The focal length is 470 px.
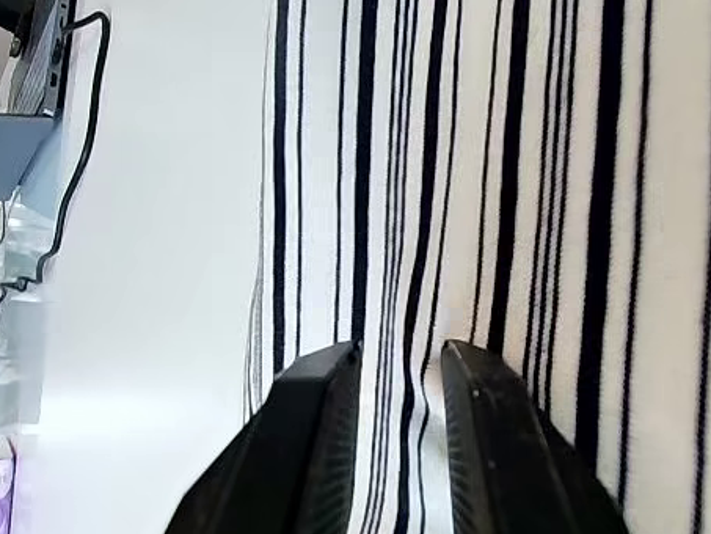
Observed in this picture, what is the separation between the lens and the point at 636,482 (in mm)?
64

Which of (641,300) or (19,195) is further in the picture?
(19,195)

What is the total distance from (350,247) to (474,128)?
4.5cm

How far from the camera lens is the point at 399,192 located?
11.7 centimetres

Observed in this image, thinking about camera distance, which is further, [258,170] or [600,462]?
[258,170]

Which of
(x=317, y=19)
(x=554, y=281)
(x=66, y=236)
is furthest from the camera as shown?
(x=66, y=236)

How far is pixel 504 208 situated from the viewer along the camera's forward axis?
0.312ft

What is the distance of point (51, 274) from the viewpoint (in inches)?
16.25

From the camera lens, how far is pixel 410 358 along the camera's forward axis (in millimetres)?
106

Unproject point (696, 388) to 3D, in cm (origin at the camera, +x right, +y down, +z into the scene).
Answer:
(5.1, 1.8, 6.4)

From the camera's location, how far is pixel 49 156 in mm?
471

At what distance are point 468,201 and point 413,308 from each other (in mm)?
26

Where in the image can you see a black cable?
(91, 121)

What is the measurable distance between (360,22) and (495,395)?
0.11 metres

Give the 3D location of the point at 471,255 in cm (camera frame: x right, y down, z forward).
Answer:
(2.4, -0.3, 9.8)

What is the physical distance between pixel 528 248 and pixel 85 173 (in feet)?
1.20

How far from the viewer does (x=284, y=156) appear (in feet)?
0.54

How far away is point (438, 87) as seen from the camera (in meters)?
0.12
